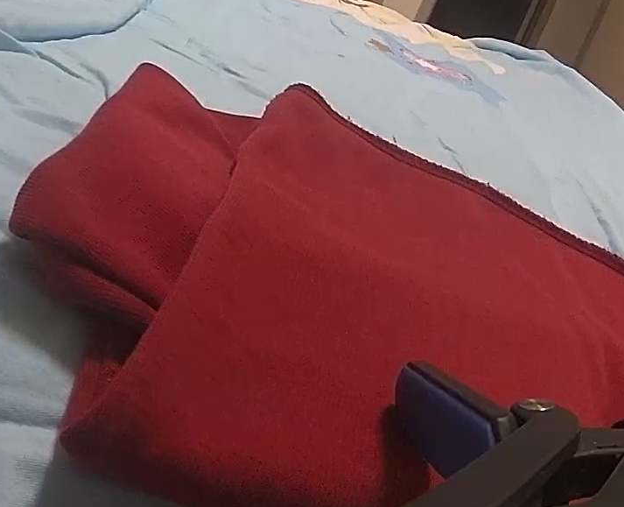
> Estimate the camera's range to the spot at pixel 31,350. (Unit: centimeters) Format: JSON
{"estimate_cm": 15.1}
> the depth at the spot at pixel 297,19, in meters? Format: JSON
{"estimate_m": 0.827}
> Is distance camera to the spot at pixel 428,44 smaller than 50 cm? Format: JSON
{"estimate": false}
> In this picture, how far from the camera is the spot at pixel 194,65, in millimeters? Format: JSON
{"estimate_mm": 410}
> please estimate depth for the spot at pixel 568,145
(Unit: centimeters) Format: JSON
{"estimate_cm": 81.3}
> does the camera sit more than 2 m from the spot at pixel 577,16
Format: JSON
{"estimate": true}
